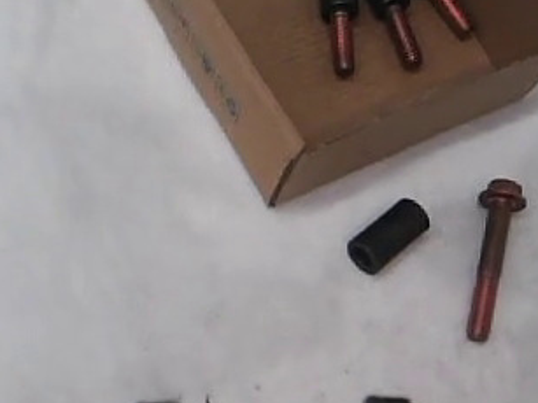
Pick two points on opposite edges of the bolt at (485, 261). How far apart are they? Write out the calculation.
Actual size ≈ 6.5 cm
Opposite edges: (468, 325), (508, 181)
Apparent size = √((508 - 468)² + (325 - 181)²) = 149 px
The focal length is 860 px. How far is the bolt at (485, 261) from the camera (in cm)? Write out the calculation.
Depth = focal length · actual size / apparent size = 860 · 6.5 / 149 = 37.5 cm
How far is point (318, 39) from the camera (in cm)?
40.2
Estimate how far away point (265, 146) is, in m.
0.341
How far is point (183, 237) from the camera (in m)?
0.349
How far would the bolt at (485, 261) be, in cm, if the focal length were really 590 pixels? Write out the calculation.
Depth = focal length · actual size / apparent size = 590 · 6.5 / 149 = 25.7 cm
